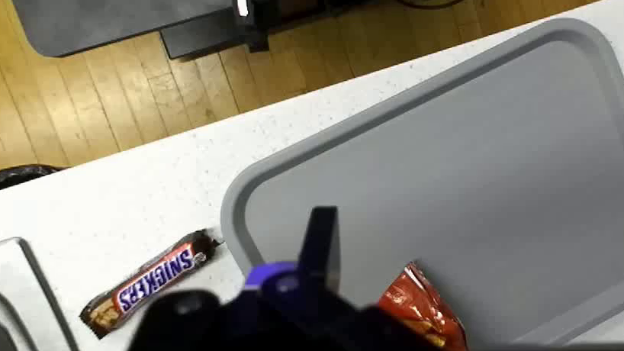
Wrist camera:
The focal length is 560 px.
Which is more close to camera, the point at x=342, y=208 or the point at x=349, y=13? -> the point at x=342, y=208
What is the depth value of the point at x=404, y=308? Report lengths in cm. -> 52.8 cm
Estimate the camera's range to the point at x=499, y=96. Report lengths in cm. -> 52.6 cm
